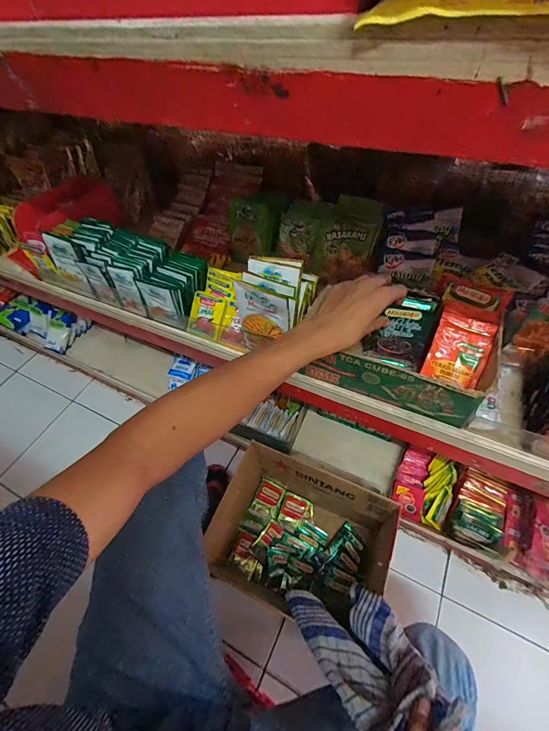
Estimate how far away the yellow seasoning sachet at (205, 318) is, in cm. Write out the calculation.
Edges: (211, 295), (201, 333)
Actual size ≈ 7.0 cm
Size in pixels = √((211 - 201)² + (333 - 295)²) = 39 px
Focal length ≈ 330 px
Distance from the camera = focal length × actual size / size in pixels = 330 × 7.0 / 39 = 59.2 cm
